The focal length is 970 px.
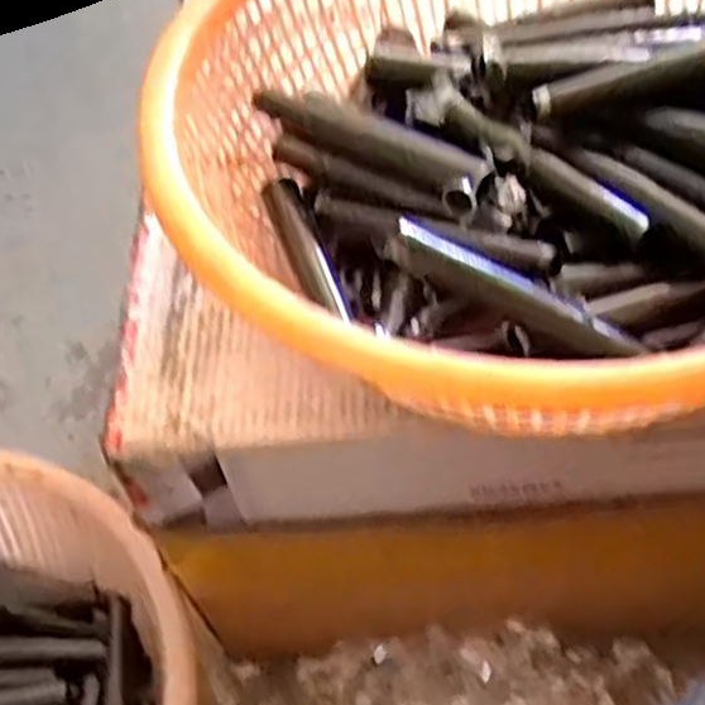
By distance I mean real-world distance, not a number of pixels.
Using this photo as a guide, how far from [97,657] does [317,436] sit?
295mm

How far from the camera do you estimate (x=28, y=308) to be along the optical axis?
3.252 feet

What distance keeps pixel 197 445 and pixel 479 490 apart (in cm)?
16.1

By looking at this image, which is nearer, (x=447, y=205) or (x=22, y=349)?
(x=447, y=205)

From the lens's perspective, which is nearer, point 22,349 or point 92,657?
point 92,657

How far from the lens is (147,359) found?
1.850 ft

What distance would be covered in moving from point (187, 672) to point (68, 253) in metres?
0.527

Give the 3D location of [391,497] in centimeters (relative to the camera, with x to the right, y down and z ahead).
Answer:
(2.3, 8.5, 56.0)

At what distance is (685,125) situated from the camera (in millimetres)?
513

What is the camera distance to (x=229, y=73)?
567 mm

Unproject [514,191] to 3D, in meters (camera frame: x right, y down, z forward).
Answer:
(0.086, -0.085, 0.511)

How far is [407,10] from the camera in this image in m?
0.640

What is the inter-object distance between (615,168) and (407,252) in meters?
0.139

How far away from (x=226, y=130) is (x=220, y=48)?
44 millimetres

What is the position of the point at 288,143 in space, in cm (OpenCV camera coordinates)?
(-3.5, -11.8, 56.4)

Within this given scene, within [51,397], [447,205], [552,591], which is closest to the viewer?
[447,205]

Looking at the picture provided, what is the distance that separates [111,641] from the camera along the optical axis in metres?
0.694

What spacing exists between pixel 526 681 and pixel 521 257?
0.307 meters

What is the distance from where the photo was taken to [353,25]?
62.9cm

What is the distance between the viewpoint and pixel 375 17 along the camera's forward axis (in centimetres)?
63.5

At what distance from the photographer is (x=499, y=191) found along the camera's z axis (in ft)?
1.676

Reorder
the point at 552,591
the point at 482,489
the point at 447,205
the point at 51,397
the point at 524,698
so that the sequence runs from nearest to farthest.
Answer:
the point at 447,205
the point at 482,489
the point at 524,698
the point at 552,591
the point at 51,397

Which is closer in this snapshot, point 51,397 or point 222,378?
point 222,378
